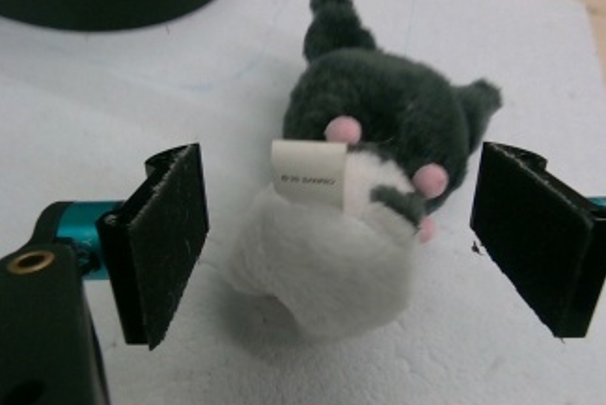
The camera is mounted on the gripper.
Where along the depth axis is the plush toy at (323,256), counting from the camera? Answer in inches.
~3.9 in
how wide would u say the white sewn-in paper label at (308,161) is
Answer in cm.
~1.6 cm
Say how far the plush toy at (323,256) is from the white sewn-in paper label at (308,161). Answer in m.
~0.023 m
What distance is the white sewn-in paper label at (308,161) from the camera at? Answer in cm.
~9.4 cm
